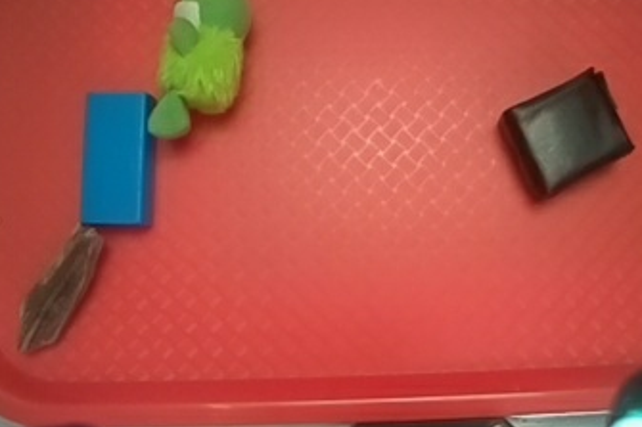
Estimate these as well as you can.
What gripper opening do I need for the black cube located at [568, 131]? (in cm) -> 5.1 centimetres.
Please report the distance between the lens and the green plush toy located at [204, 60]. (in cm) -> 26.5 centimetres.
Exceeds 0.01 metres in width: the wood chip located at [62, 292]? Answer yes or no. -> Yes.
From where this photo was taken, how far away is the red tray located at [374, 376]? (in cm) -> 29.4 centimetres.
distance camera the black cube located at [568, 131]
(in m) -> 0.284 metres.
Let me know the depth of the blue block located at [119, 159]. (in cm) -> 28.5 centimetres.
